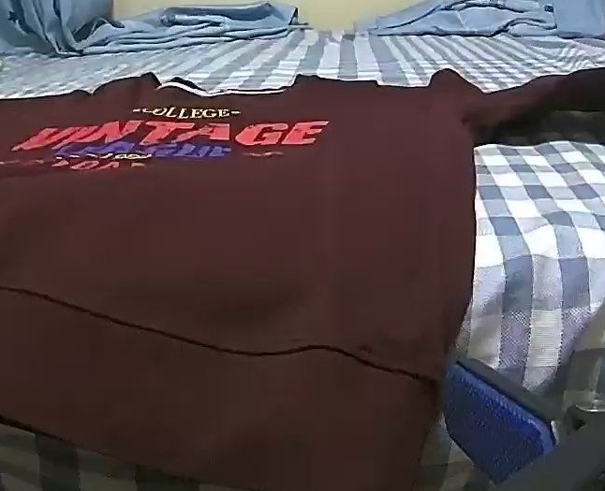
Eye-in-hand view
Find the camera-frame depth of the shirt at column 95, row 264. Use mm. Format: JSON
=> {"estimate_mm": 339}
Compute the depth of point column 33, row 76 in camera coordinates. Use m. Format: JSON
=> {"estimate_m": 1.260}
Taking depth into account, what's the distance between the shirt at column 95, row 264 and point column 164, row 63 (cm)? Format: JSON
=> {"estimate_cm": 99.0}
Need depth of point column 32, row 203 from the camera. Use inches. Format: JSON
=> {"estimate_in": 15.1}
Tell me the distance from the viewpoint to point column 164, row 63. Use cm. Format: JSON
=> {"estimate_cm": 125.3}
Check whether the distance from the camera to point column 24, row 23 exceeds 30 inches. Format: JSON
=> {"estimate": true}
